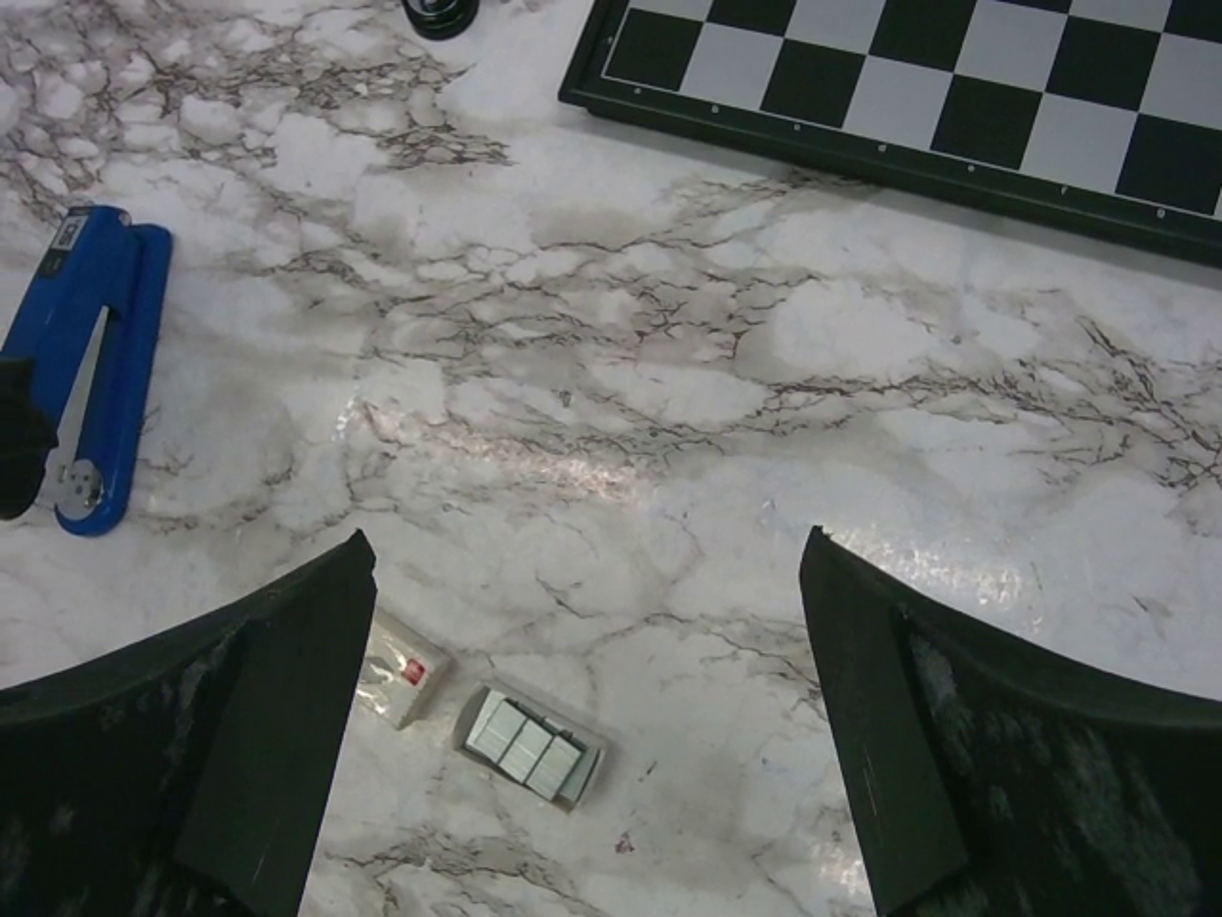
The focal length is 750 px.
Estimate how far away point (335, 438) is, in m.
0.34
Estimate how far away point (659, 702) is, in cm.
30.0
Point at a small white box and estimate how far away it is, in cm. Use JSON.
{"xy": [405, 667], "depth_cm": 30.2}
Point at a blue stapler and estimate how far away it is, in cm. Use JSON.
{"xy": [79, 348], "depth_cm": 32.6}
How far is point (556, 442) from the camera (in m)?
0.33
